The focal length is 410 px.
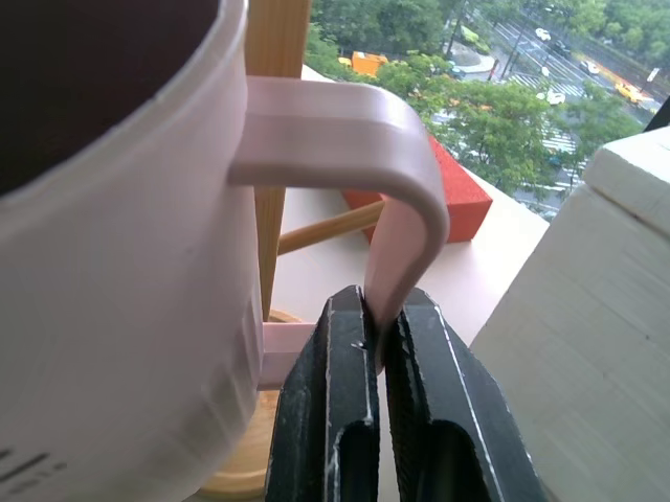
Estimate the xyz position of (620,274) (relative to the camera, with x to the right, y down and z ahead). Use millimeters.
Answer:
(109, 9, 153)

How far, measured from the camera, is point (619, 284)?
15.5cm

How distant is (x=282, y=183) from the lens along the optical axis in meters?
0.061

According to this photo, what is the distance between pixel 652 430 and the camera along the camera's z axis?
6.56 inches

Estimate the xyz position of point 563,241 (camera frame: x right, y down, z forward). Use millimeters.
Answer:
(94, -4, 165)

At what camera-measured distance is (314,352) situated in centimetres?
7.1

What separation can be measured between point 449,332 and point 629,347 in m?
0.135

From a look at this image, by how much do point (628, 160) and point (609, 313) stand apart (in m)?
0.062

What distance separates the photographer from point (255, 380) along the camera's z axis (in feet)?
0.348

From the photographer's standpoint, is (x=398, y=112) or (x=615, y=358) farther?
(x=615, y=358)

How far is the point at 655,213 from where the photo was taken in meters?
0.136

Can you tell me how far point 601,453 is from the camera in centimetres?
19.0

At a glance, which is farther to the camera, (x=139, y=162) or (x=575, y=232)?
(x=575, y=232)

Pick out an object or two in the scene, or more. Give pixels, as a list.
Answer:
- loop handle (403, 220)

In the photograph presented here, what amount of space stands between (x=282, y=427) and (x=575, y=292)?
0.156 metres

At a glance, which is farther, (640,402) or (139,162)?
(640,402)

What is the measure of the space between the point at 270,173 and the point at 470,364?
4.4 cm

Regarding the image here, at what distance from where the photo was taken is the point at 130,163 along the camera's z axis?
4.7 cm
